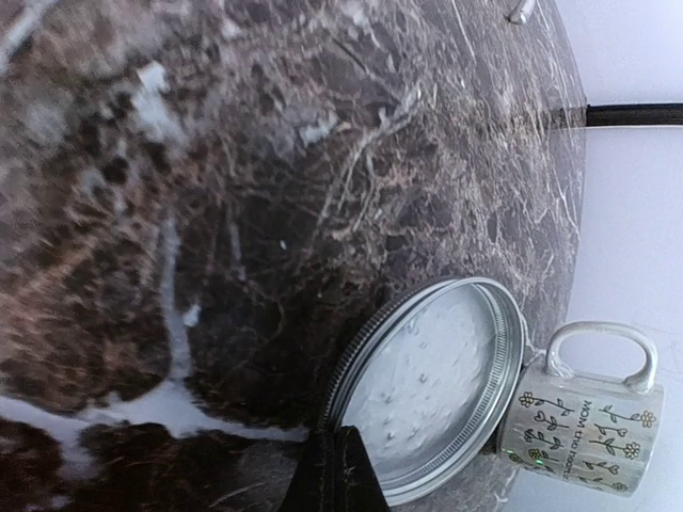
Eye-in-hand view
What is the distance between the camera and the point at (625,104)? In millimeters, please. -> Roughly 487 millimeters.
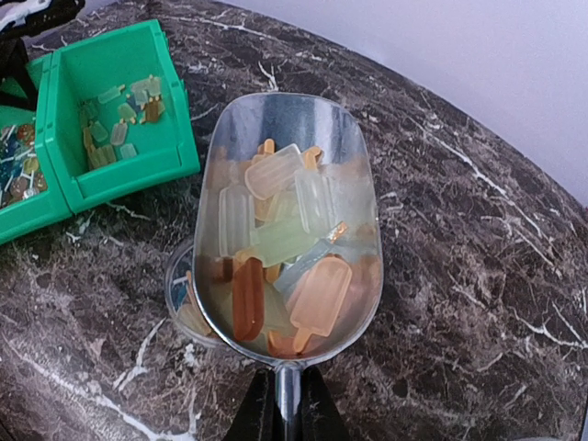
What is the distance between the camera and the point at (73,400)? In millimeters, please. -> Roughly 183 millimeters.
